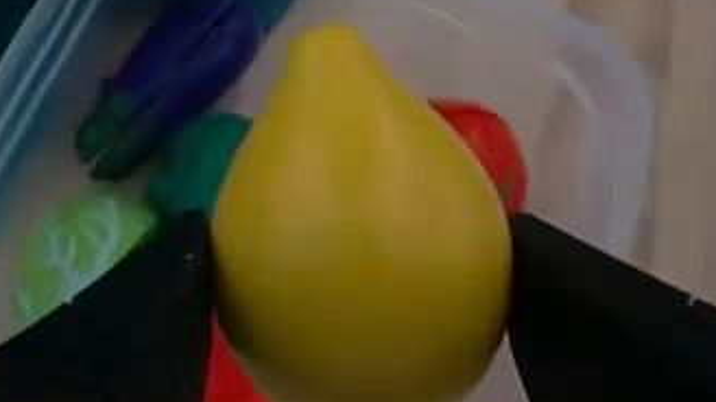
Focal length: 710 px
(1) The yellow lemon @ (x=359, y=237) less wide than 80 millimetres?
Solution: Yes.
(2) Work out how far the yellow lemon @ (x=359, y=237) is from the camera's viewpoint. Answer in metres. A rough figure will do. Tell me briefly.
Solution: The z-distance from the camera to the yellow lemon @ (x=359, y=237) is 0.09 metres.
